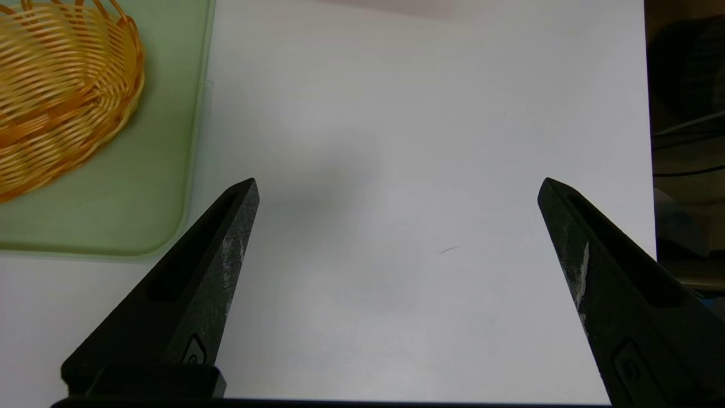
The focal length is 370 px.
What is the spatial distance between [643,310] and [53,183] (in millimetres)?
332

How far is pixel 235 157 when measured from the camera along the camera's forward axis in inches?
11.10

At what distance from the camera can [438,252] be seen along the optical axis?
0.298 m

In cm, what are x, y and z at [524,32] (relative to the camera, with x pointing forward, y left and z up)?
(34.2, -14.9, 16.4)

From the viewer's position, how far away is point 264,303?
27.1 cm

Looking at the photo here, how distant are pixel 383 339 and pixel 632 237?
9.68 inches

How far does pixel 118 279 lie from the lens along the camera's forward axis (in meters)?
0.257

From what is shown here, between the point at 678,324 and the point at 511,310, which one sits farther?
the point at 511,310

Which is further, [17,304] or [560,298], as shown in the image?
[560,298]

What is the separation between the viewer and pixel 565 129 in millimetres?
334

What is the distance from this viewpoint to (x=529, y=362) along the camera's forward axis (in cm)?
29.8

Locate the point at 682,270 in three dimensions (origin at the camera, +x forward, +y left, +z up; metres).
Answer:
(0.982, -0.854, -0.173)

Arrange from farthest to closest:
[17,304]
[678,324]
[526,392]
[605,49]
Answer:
[605,49] → [526,392] → [17,304] → [678,324]

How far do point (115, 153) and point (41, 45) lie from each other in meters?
0.079

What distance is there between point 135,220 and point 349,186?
158 millimetres

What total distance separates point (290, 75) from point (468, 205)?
0.594ft

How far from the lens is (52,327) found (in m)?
0.246

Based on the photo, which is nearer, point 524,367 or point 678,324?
point 678,324

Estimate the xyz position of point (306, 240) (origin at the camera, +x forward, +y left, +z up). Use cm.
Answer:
(28.2, 4.6, -2.6)

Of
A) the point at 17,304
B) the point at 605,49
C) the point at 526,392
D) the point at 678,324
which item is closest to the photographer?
the point at 678,324

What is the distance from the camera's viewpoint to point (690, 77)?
1.065m

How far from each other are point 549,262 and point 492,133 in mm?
122

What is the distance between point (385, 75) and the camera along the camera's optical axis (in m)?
0.312
